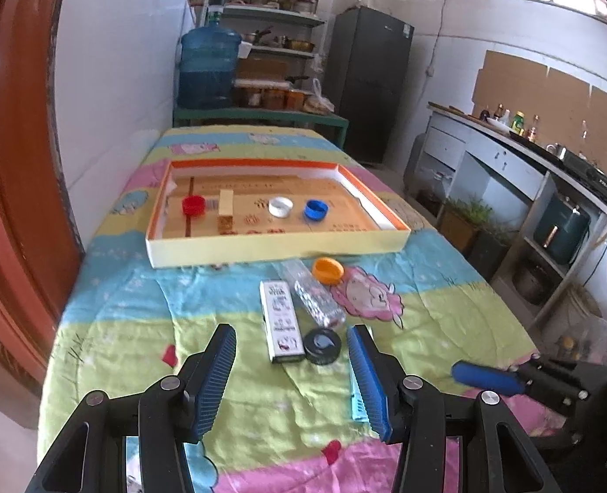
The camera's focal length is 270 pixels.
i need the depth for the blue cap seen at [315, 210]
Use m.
0.372

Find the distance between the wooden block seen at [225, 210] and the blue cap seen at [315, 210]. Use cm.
12.7

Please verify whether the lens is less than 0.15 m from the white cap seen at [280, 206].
no

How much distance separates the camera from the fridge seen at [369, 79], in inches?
75.3

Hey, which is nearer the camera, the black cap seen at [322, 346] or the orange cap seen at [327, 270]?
black cap

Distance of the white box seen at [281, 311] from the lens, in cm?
21.5

